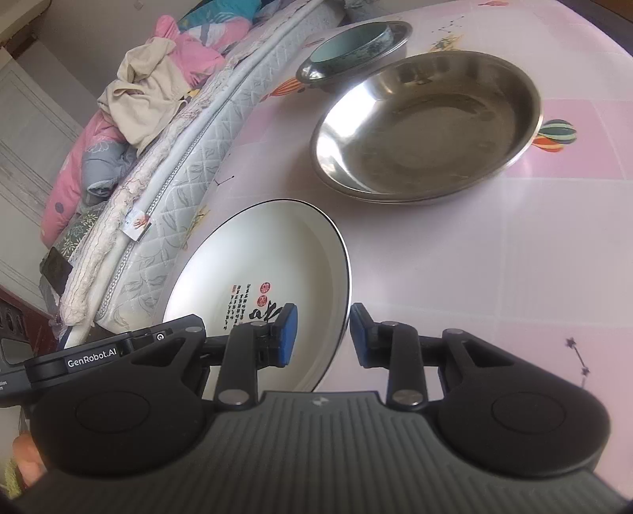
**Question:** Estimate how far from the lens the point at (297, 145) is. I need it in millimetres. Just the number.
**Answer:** 341

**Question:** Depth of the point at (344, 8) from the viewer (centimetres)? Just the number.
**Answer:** 124.6

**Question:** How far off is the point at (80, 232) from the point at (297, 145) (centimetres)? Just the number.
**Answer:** 63.0

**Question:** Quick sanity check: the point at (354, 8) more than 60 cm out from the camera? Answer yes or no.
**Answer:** yes

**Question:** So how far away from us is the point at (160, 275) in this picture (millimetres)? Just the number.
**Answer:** 591

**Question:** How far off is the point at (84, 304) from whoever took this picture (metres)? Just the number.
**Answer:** 0.422

